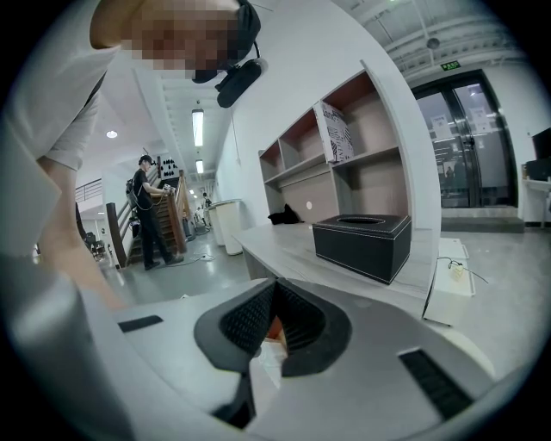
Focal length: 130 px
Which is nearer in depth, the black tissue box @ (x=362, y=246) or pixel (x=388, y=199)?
The black tissue box @ (x=362, y=246).

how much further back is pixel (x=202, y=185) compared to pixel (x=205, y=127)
Around 6 ft.

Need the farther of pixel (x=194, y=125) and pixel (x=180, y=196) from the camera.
Pixel (x=180, y=196).

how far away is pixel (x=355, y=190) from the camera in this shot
Around 2 ft.

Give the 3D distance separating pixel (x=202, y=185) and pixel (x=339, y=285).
Around 17 ft.

